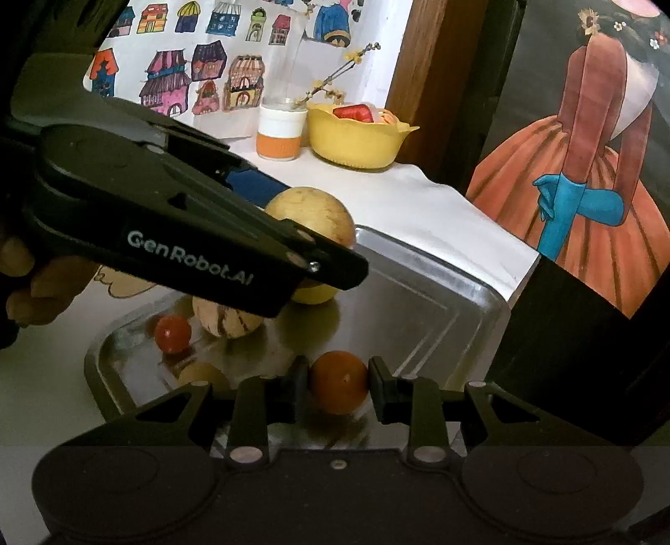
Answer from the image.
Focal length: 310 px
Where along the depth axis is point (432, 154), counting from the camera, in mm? Point (432, 154) lies at roughly 727 mm from the camera.
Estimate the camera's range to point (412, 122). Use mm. The camera depth at point (412, 122) is 589 mm.
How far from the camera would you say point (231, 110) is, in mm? By my estimate, point (231, 110) is 437 mm from the camera.
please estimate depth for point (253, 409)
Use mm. The depth of point (253, 409) is 75 mm.
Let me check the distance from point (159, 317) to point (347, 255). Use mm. Straight-line distance, point (159, 317) to point (347, 255): 145 mm.
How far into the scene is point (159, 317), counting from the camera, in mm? Point (159, 317) is at a depth of 192 mm.
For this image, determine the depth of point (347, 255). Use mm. Looking through the camera, point (347, 255) is about 133 mm away.
